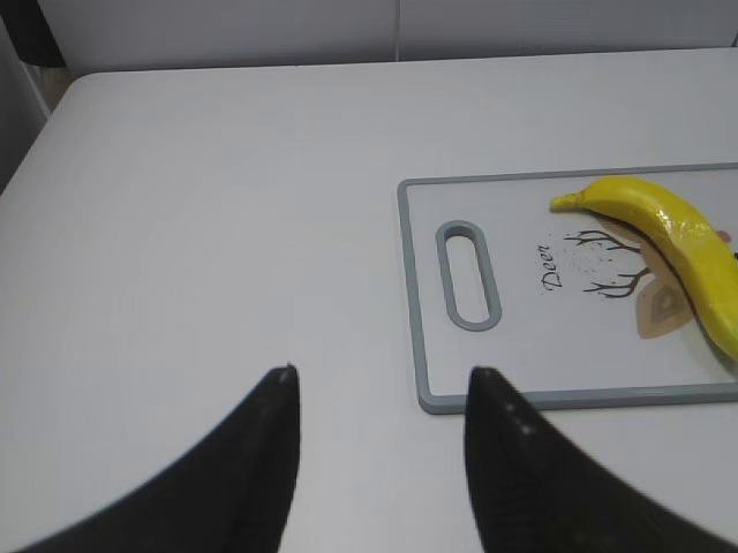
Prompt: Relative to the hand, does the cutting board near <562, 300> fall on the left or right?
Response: right

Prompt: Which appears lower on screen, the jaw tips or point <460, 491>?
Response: Point <460, 491>.

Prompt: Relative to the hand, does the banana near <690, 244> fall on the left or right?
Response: right

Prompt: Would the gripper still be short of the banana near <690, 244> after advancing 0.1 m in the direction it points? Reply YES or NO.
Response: YES.

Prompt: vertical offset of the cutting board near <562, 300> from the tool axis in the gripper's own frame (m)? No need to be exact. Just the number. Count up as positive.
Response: -0.10

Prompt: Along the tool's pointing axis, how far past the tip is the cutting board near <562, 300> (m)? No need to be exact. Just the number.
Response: 0.29

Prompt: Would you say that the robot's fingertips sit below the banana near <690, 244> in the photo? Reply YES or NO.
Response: YES.

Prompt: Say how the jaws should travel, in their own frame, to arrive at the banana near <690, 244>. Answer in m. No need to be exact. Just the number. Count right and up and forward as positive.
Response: [0.23, -0.06, 0.29]

